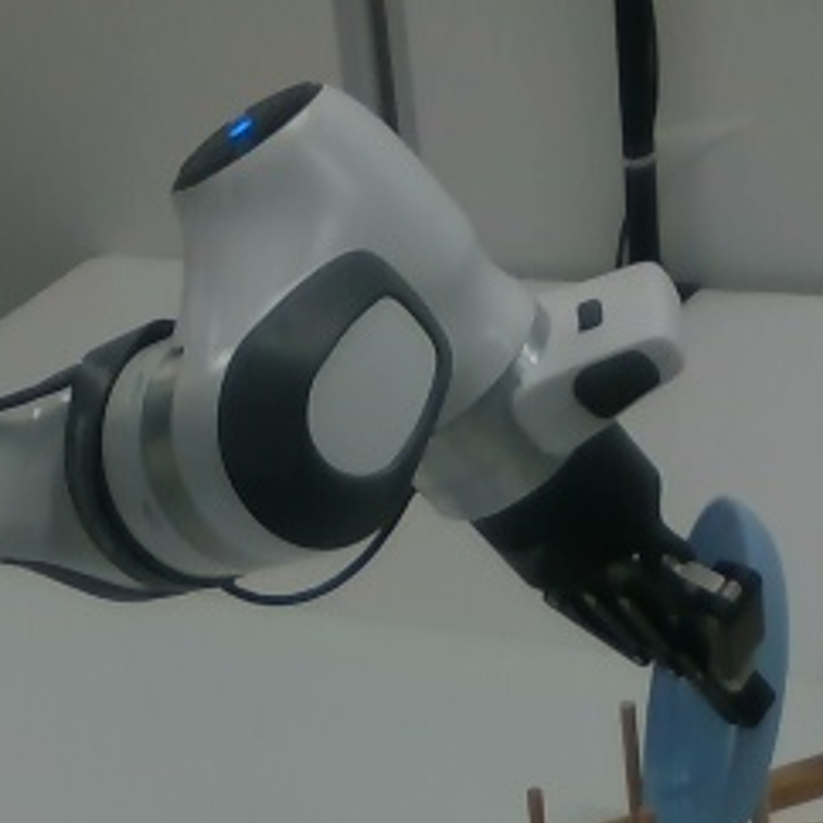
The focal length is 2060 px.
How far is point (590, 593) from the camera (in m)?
0.904
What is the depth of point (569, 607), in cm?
94.7
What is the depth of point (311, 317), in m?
0.733
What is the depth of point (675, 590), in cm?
86.5
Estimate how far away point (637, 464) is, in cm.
85.7
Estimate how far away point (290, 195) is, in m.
0.749
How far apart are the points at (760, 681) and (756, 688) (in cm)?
0.4
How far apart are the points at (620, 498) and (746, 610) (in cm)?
7.3
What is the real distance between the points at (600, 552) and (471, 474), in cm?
6.9
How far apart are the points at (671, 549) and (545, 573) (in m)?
0.054
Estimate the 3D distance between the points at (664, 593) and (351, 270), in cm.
21.0
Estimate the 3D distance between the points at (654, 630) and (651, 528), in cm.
5.6
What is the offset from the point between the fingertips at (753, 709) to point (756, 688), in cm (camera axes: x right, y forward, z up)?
-0.3, -2.3, 0.9
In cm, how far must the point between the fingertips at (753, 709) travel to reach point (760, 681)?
2.5
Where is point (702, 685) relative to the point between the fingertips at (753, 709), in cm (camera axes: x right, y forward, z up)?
-2.6, -1.3, 1.1
